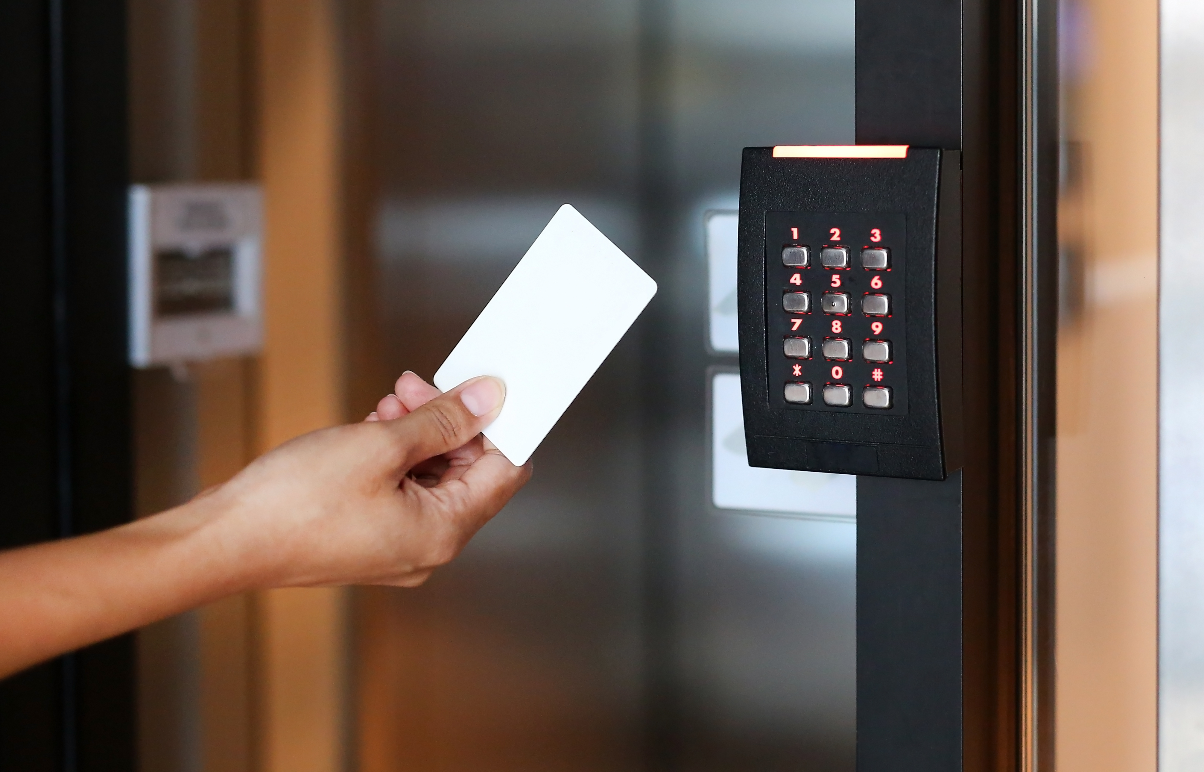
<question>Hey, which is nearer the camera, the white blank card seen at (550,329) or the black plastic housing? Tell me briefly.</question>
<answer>The black plastic housing, I think.</answer>
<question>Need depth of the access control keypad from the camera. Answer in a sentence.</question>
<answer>The depth is 0.655 m.</answer>
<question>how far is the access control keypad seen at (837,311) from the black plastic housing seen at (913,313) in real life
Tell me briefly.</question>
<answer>About 0.028 m.</answer>
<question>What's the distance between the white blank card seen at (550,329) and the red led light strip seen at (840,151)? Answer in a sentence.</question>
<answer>My estimate is 0.163 m.</answer>
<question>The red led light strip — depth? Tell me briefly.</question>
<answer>Maybe 0.655 m.</answer>
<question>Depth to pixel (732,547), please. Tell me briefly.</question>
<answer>0.873 m.</answer>
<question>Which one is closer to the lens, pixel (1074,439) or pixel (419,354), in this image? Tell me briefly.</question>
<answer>Pixel (1074,439).</answer>
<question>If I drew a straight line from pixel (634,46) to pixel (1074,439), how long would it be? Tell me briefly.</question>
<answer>About 0.294 m apart.</answer>
